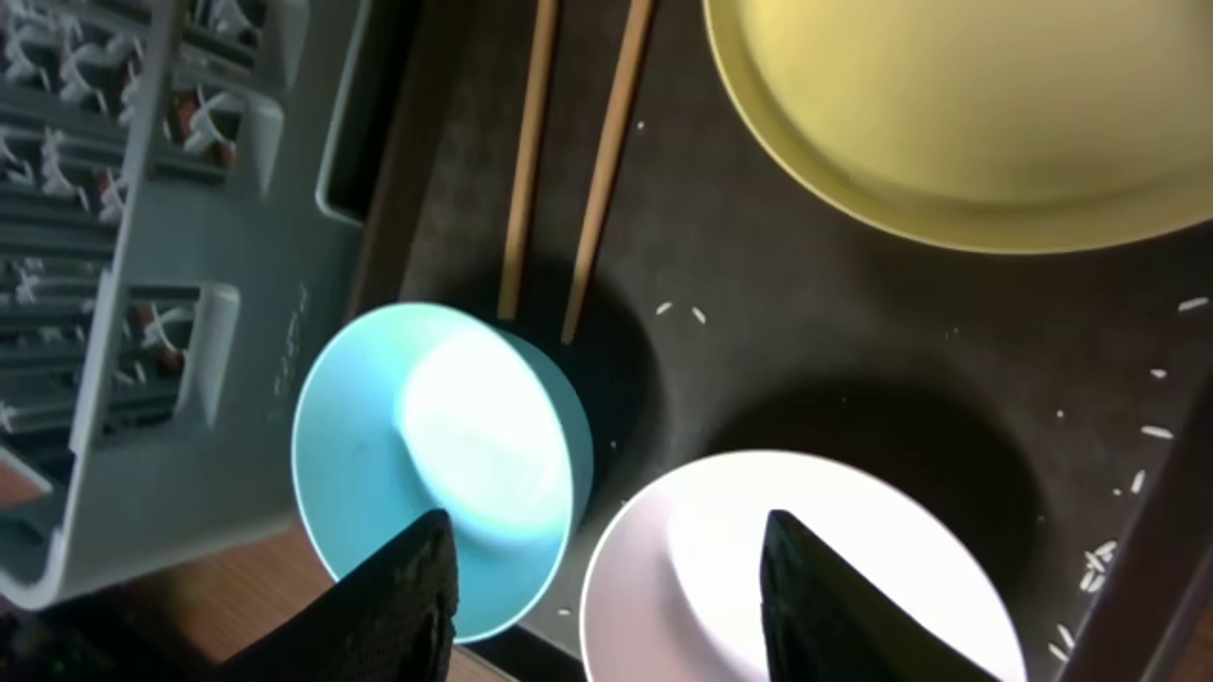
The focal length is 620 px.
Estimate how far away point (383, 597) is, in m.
0.07
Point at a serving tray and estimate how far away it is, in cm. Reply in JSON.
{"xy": [1157, 436], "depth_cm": 17.3}
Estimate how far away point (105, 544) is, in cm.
22.1
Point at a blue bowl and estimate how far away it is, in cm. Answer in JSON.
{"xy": [446, 455], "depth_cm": 26.1}
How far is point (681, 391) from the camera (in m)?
0.23
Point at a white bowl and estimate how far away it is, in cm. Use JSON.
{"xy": [692, 550], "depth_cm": 22.4}
